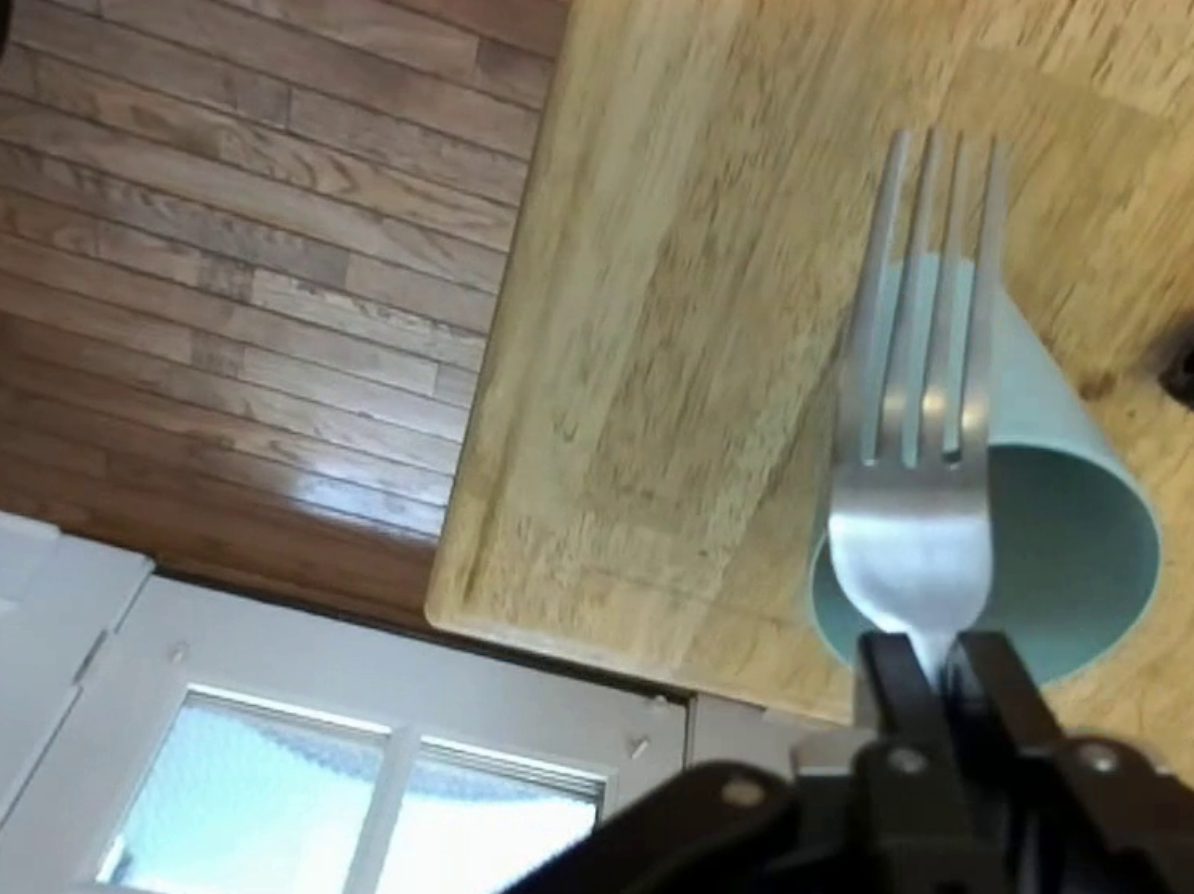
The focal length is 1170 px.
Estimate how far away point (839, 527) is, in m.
0.193
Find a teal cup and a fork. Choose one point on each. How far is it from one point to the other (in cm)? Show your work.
Teal cup: at (1072, 516), depth ≈ 32.6 cm
Fork: at (908, 492), depth ≈ 19.2 cm
Offset across the image ≈ 6.6 cm
Depth offset = 32.6 - 19.2 = 13.4 cm
Total distance = √(offset across the image² + depth offset²) = √(6.6² + 13.4²) = 14.9 cm
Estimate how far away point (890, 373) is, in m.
0.196
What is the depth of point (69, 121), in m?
1.307
